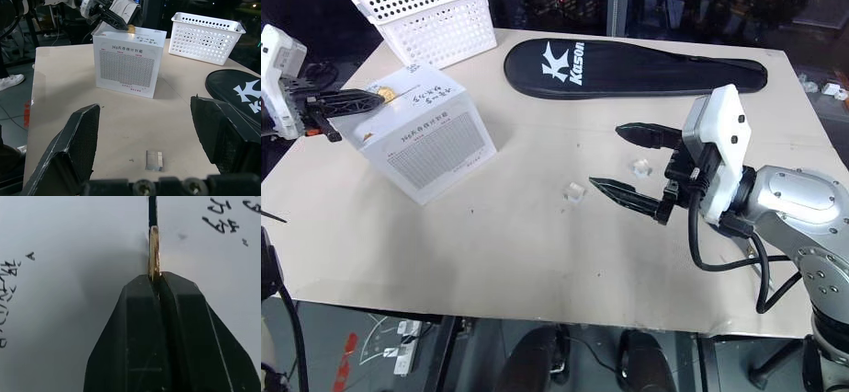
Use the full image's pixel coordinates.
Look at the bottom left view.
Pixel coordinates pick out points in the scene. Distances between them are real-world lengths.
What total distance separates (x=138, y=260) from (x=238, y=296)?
0.036m

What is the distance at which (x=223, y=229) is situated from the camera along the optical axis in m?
0.124

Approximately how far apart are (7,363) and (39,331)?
0.013m

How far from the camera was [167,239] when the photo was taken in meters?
0.121

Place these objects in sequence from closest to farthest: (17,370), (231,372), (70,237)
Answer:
1. (231,372)
2. (17,370)
3. (70,237)

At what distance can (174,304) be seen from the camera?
0.076 m

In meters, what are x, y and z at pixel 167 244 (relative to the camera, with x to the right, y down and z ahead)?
(0.013, -0.018, 0.120)

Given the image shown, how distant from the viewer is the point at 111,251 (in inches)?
4.63

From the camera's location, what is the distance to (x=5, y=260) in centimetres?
11.5

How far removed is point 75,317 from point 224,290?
0.166 feet

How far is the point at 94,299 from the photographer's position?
0.355 ft

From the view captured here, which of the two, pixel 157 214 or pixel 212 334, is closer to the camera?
pixel 212 334

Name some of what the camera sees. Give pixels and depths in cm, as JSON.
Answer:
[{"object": "gold coin", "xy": [154, 252], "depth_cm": 11.0}]

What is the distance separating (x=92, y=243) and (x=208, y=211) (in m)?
0.047

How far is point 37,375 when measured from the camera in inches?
3.82

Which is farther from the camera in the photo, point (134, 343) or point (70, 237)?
point (70, 237)

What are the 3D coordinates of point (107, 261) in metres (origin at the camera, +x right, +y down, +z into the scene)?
(-0.008, -0.011, 0.115)

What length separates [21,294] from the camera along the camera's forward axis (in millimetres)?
109
